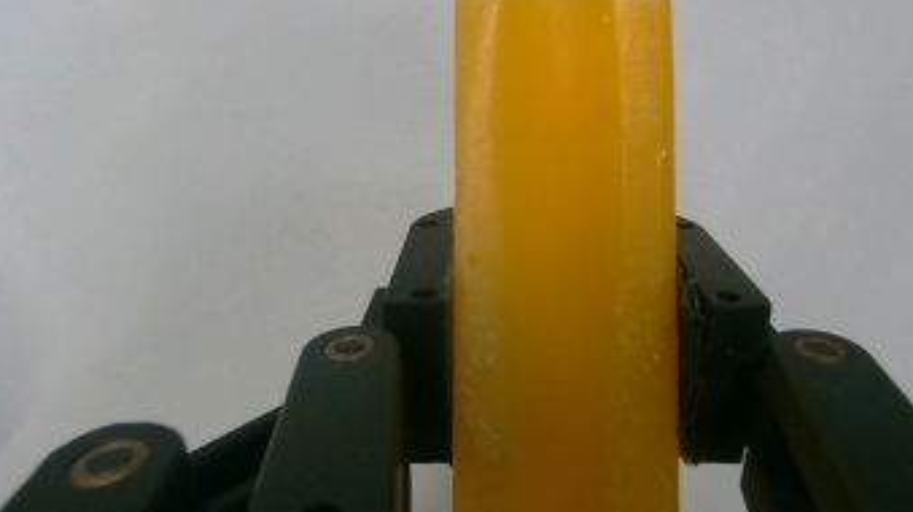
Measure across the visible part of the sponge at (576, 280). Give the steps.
True span ≈ 3.2 cm
Edges: (453, 280), (674, 280)
Apparent span = 674 - 453 = 221 px
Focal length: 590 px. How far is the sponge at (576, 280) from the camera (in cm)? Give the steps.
Depth = focal length · true span / apparent span = 590 · 3.2 / 221 = 8.5 cm
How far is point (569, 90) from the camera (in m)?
0.085
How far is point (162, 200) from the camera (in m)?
0.181
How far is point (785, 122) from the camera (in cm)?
20.5
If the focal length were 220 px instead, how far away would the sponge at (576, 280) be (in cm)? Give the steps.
Depth = focal length · true span / apparent span = 220 · 3.2 / 221 = 3.2 cm
